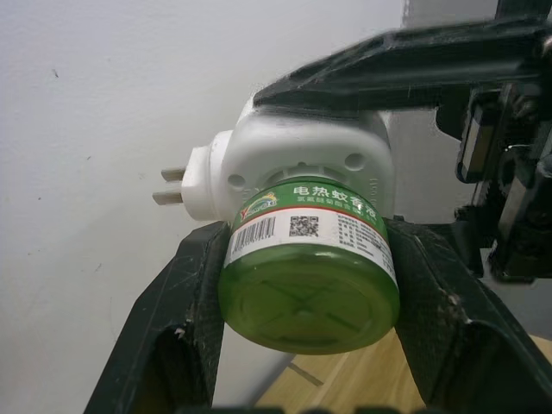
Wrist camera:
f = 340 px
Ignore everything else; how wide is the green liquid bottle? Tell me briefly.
Roughly 3.7 cm.

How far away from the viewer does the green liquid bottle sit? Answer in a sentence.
That's 6.8 cm.

